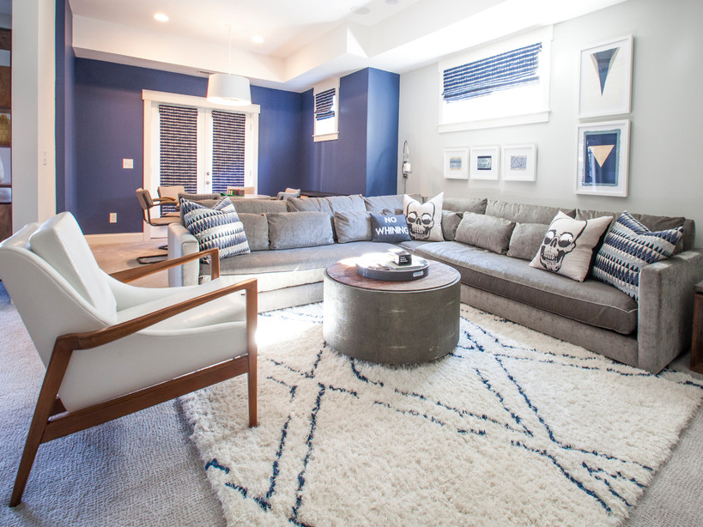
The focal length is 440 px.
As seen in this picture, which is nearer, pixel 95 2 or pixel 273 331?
pixel 273 331

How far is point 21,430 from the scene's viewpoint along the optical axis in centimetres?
185

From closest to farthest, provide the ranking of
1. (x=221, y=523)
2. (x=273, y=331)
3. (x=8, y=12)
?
(x=221, y=523), (x=273, y=331), (x=8, y=12)

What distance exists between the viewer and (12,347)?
8.88 ft

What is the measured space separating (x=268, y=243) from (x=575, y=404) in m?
2.58

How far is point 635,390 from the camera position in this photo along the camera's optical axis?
85.9 inches

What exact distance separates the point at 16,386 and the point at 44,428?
1025mm

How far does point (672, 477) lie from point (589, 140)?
113 inches

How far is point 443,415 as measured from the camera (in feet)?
6.39

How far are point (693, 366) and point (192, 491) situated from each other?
8.68 ft

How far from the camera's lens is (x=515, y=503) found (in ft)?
4.67

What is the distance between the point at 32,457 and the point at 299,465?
2.84ft

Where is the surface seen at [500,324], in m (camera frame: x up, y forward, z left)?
(-0.44, 3.15, -1.09)

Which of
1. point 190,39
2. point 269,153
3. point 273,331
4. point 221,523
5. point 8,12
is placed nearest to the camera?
point 221,523

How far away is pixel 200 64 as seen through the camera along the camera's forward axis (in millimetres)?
6164

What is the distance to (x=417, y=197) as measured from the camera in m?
4.98

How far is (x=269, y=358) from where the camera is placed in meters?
2.55

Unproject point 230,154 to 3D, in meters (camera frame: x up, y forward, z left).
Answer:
(1.84, 7.40, 2.03)

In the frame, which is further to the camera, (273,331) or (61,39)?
(61,39)

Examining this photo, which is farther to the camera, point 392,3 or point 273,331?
point 392,3

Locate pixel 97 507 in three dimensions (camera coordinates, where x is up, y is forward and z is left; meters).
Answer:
(-0.78, 1.43, 0.81)

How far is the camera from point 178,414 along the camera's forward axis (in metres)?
1.98

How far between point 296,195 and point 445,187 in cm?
195
